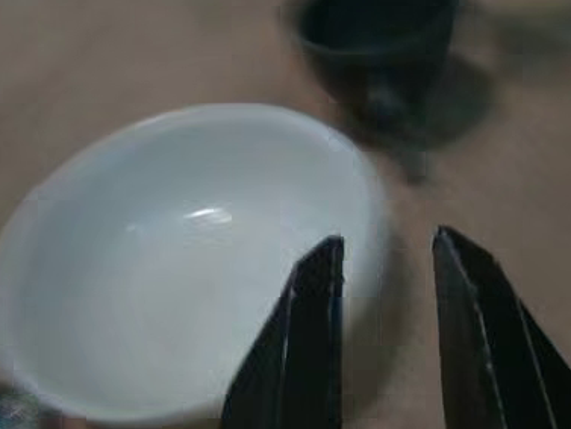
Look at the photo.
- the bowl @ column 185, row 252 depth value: 30 cm.
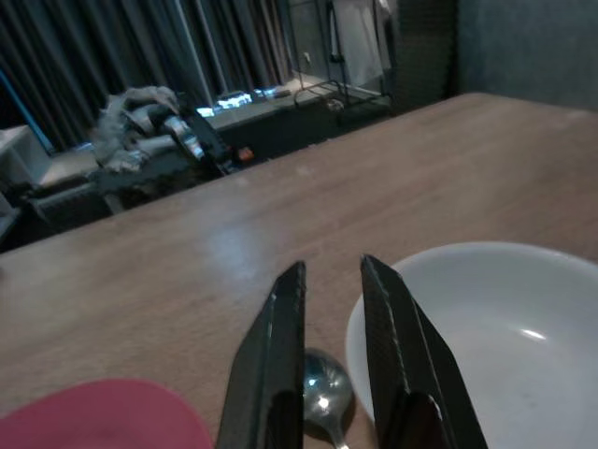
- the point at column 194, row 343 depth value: 31 cm.
